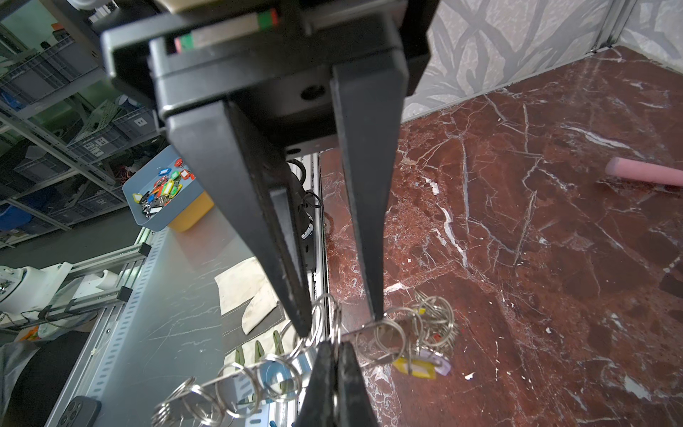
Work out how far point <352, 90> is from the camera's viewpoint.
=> 66 mm
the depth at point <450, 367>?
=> 317 mm
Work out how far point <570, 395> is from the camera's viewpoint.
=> 269 mm
